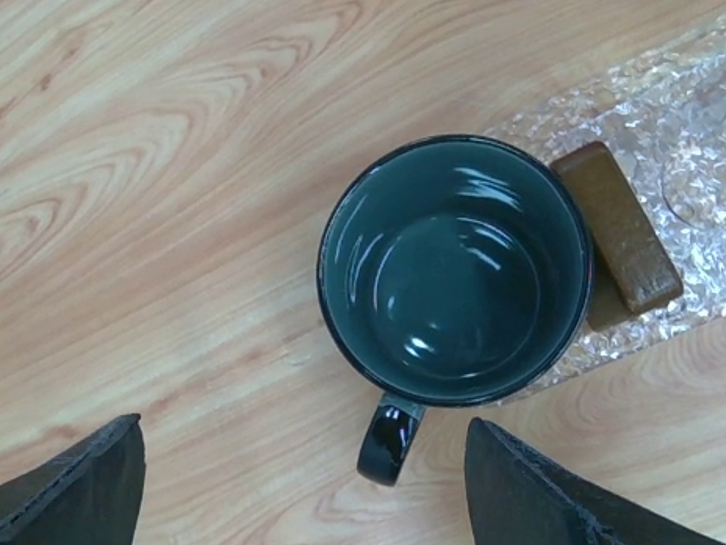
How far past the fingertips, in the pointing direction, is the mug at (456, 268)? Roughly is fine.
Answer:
About 14cm.
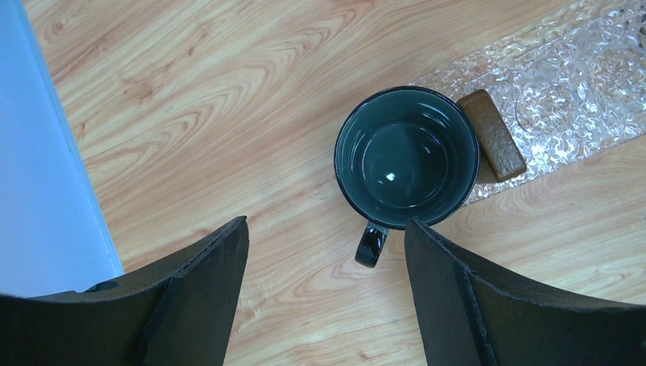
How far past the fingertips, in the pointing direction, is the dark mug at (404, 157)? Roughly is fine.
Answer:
About 12cm.
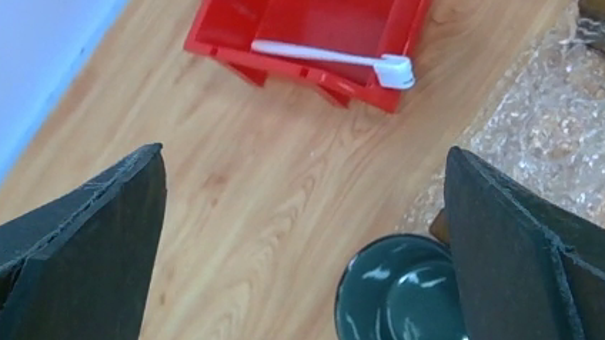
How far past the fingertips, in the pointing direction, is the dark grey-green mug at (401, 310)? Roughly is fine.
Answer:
About 7cm.
